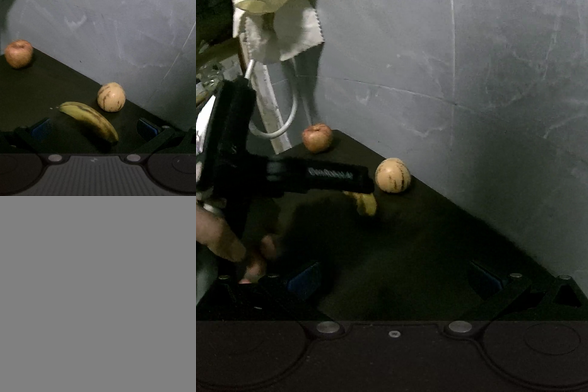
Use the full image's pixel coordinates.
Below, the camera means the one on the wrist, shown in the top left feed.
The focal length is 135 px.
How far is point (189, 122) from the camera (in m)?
0.237
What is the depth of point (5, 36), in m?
0.399
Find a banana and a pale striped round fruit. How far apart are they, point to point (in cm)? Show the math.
Banana: pixel (91, 120), depth: about 19.5 cm
Pale striped round fruit: pixel (111, 97), depth: about 22.1 cm
Offset in the image plane: about 4.7 cm
Depth offset = 22.1 - 19.5 = 2.6 cm
Straight-line distance = sqrt(offset in the image plane^2 + depth offset^2) = sqrt(4.7^2 + 2.6^2) = 5.4 cm
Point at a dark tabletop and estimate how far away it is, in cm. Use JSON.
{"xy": [3, 98], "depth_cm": 20.6}
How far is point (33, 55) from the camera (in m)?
0.320
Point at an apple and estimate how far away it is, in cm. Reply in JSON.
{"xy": [18, 54], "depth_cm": 23.8}
